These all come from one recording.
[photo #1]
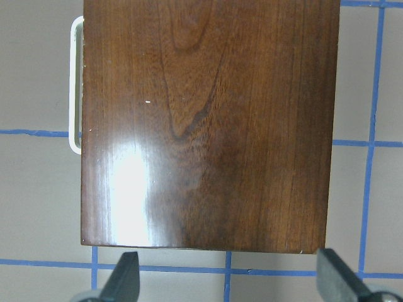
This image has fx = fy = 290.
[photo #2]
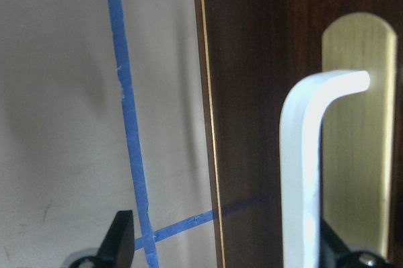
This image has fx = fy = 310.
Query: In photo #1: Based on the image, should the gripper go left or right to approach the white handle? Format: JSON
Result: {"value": "left"}
